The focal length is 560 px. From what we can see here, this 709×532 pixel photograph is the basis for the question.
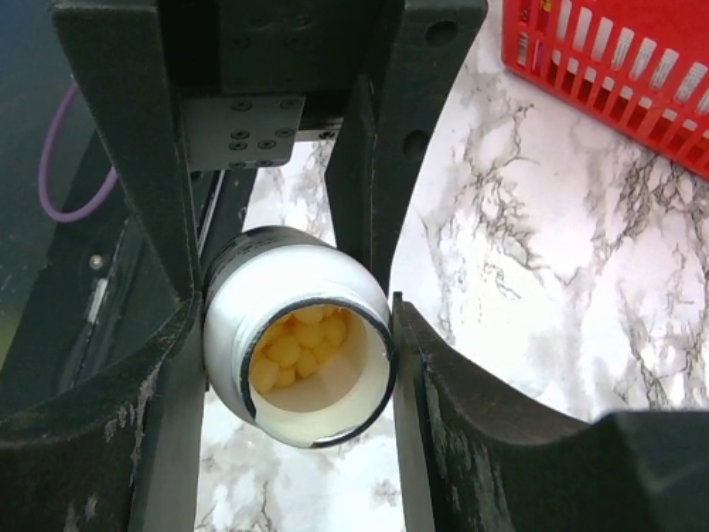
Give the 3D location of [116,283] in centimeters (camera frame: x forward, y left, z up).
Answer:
(43.5, 19.0, -1.4)

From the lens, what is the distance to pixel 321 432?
0.126m

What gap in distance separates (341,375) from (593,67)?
359 mm

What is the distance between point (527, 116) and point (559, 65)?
52 millimetres

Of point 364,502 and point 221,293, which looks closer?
point 221,293

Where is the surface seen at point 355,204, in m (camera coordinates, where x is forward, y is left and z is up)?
(0.164, 0.000, 0.018)

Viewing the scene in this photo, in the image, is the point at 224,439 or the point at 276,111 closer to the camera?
the point at 276,111

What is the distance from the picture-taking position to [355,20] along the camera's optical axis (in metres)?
0.129

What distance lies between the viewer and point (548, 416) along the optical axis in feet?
0.253

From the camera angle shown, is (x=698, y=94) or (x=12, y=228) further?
(x=12, y=228)

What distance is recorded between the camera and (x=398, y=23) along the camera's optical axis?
120 mm

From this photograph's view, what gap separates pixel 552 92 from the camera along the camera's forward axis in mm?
468

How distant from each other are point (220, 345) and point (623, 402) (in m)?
0.332

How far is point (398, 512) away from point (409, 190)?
0.274 metres

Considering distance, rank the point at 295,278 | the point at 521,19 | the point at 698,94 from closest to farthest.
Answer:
the point at 295,278
the point at 698,94
the point at 521,19

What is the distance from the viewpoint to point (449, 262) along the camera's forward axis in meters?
0.423

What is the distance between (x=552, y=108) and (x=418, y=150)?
1.186ft

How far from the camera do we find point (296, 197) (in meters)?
0.452

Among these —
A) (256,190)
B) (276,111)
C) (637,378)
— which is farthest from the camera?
(256,190)

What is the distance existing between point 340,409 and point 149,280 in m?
0.344

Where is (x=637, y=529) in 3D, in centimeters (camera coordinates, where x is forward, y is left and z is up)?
(3.7, -1.8, -1.7)

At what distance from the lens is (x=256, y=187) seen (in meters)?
0.459

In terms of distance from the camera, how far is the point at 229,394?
5.05 inches
